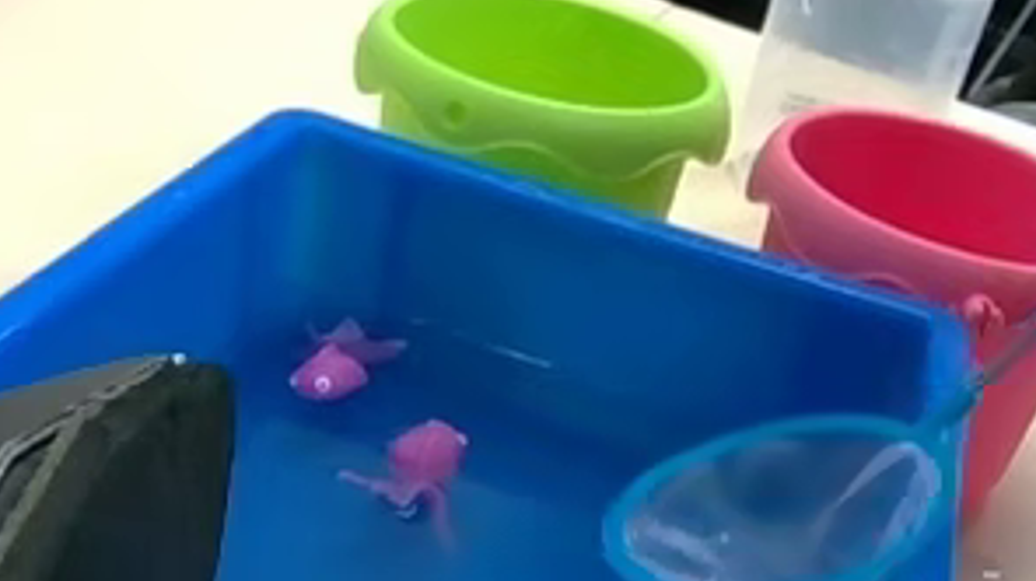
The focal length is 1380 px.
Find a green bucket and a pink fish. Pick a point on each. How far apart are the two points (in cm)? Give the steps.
Green bucket: pixel (565, 127), depth ≈ 39.4 cm
Pink fish: pixel (425, 453), depth ≈ 36.0 cm
Gap across the image ≈ 9.6 cm
Depth gap = 39.4 − 36.0 = 3.4 cm
Total distance = √(gap across the image² + depth gap²) = √(9.6² + 3.4²) = 10.2 cm
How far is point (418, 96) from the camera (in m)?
0.40
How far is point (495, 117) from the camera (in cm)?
39.2
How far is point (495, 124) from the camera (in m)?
0.39
